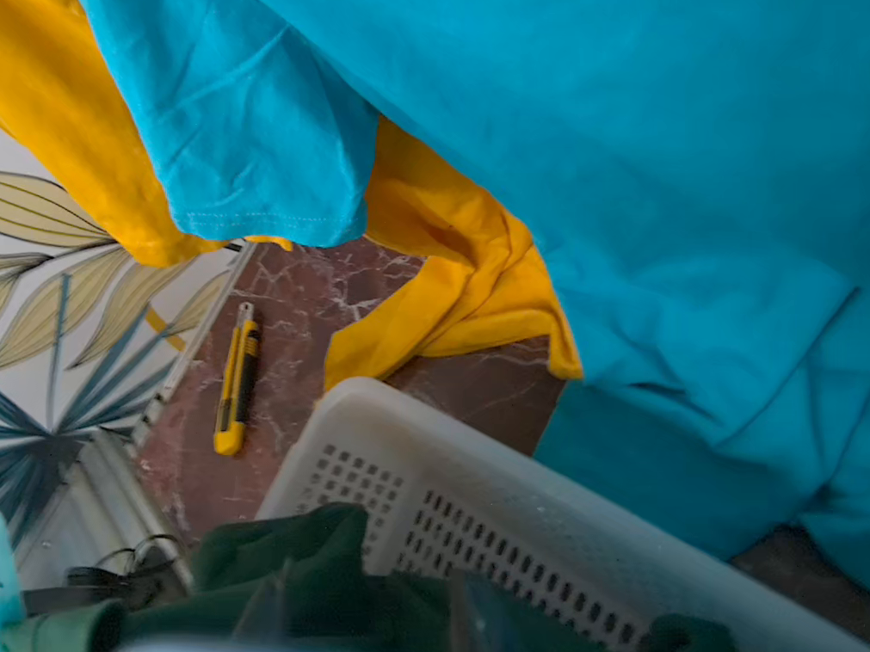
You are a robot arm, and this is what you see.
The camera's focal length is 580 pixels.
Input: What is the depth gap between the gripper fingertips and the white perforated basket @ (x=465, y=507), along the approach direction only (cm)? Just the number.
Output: 24.2
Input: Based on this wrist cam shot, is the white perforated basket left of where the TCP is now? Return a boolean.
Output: false
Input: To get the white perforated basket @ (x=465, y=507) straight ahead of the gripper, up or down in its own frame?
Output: down
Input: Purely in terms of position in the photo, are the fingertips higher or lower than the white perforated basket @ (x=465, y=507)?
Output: lower
